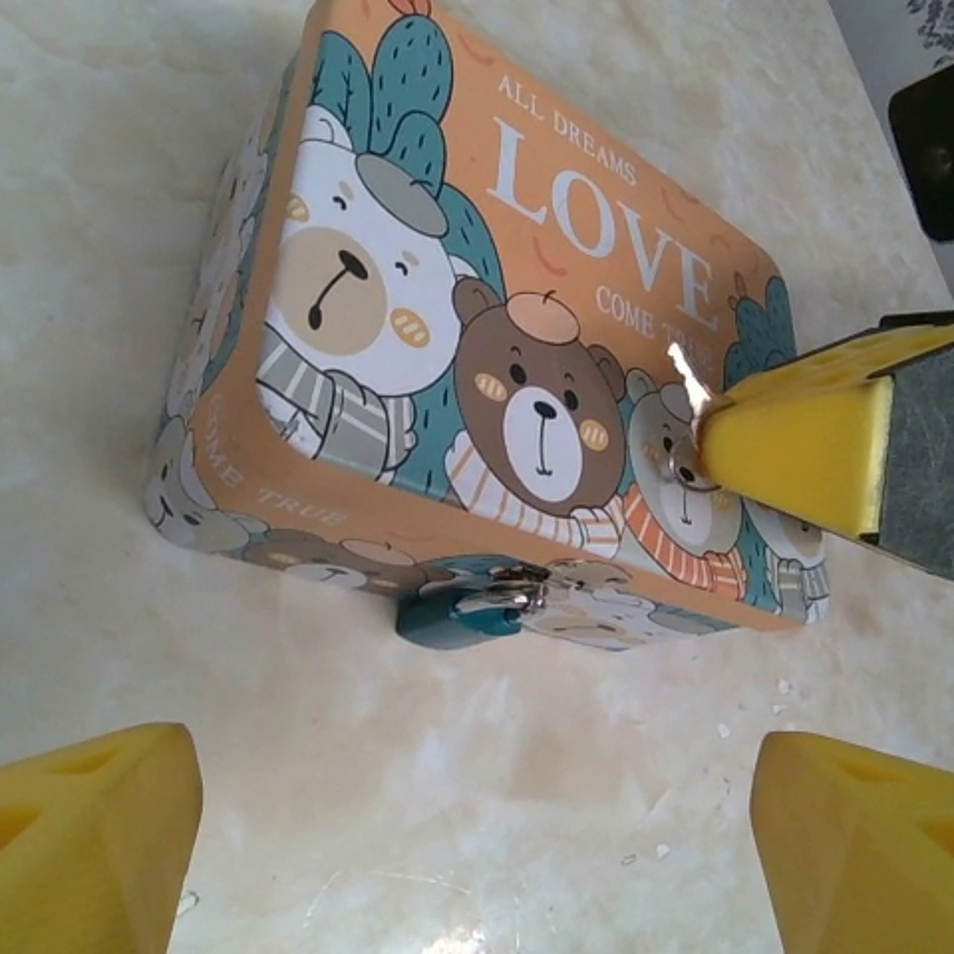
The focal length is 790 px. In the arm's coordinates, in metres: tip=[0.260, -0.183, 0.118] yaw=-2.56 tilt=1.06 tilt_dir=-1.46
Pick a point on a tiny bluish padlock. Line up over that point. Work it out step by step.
Tiny bluish padlock: at (468, 609)
Where the gripper would land: (172, 799)
Offset right in the image ≈ 0.056 m
Offset up in the image ≈ 0.046 m
Image right, in the arm's axes = (cos(yaw), sin(yaw)) = (cos(-2.56), sin(-2.56)) = (-0.836, -0.549)
Image up, in the arm's axes = (-sin(yaw), cos(yaw)) = (0.549, -0.836)
Move = offset right × image right + offset up × image up = 0.056 × (-0.836, -0.549) + 0.046 × (0.549, -0.836) = (-0.022, -0.069) m
New position = tip + move = (0.260, -0.183) + (-0.022, -0.069) = (0.238, -0.252) m
Length of the move = √((-0.022)² + (-0.069)²) = 0.072 m
Lined up to begin with (within 0.02 m)? 0.072 ≥ 0.02, so no
